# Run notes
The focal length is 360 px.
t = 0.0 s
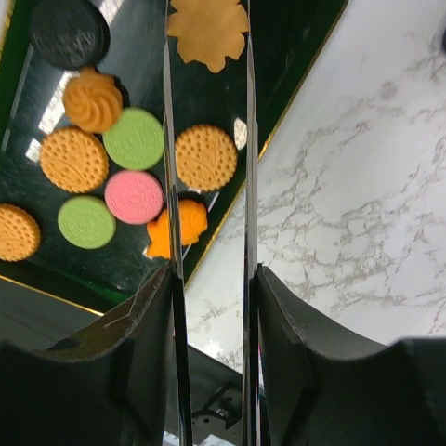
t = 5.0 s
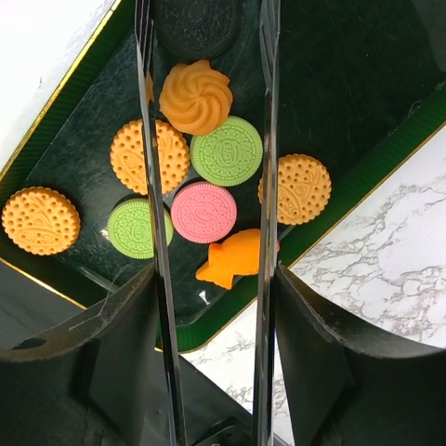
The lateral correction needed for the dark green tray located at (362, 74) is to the right.
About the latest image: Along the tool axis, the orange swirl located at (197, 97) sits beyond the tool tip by 10.3 cm.
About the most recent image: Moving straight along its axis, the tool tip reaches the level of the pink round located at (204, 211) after 8.3 cm.
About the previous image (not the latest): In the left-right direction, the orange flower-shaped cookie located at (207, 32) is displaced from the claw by 0.4 cm to the left.
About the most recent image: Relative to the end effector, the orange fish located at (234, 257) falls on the right.
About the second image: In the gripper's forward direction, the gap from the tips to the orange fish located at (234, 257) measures 6.5 cm.
